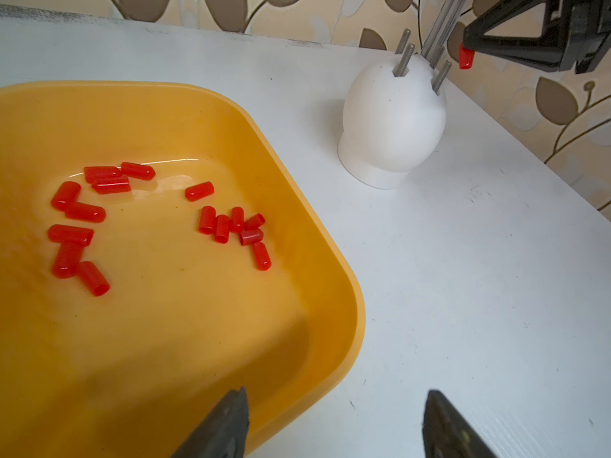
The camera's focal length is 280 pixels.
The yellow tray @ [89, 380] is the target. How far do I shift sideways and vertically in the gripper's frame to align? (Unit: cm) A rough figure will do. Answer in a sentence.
Move the gripper 14cm left and 4cm down.
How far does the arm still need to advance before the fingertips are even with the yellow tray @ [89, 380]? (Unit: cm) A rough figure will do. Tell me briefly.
4cm along the approach axis.
